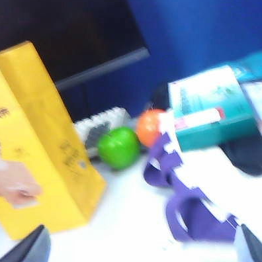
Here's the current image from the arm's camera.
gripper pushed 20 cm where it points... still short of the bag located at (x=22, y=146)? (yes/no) yes
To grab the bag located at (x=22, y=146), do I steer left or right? left
